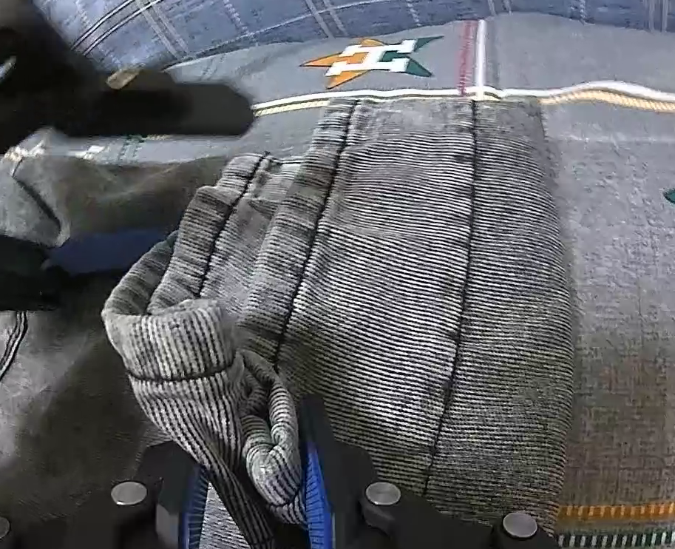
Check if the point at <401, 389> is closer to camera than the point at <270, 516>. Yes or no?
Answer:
No.
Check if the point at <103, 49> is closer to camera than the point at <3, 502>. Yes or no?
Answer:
No.
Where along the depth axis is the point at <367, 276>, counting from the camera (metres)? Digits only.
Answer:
0.152
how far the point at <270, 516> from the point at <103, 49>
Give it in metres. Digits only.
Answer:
0.503
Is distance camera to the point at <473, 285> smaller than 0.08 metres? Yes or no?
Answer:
No.
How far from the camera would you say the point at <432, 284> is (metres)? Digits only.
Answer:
0.149
